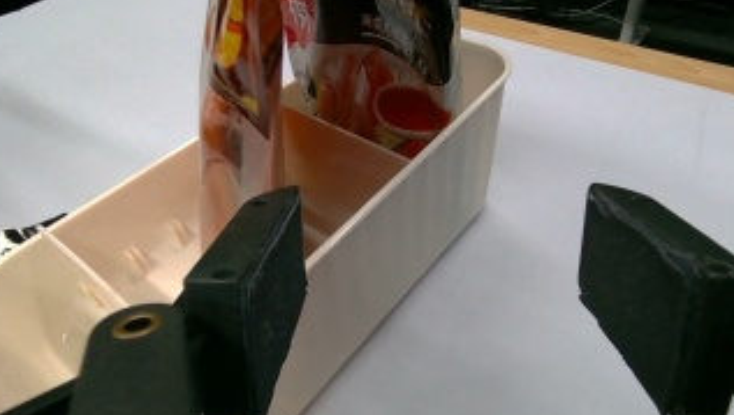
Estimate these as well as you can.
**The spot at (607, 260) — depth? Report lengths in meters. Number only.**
0.088

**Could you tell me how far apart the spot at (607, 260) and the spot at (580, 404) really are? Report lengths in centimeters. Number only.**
14.7

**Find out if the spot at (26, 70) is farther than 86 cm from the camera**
nope

